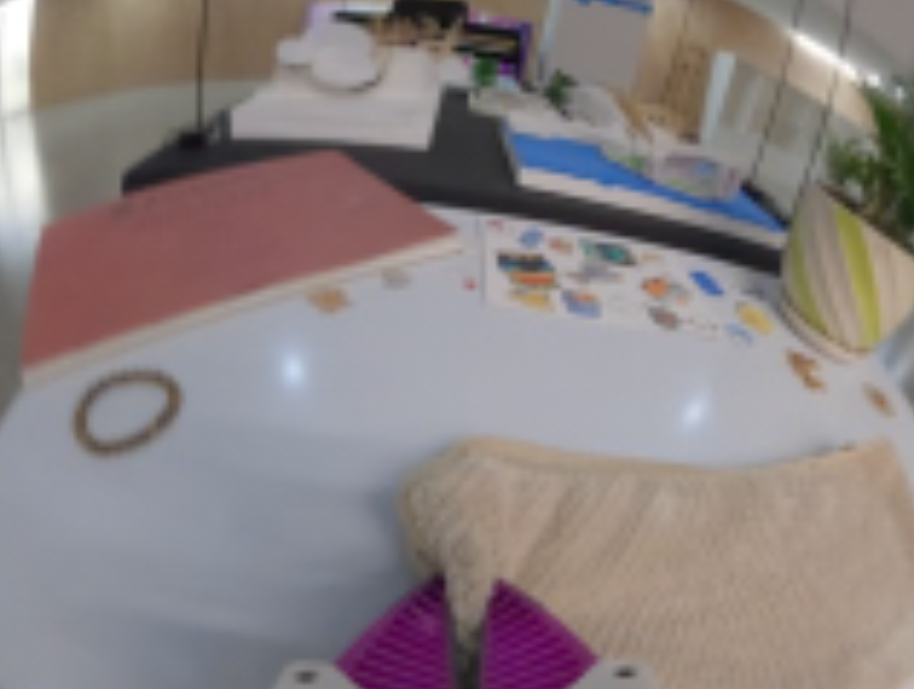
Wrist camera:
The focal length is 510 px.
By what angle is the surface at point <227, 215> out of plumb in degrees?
89
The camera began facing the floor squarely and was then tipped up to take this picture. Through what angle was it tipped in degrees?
52
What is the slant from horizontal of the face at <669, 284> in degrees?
1
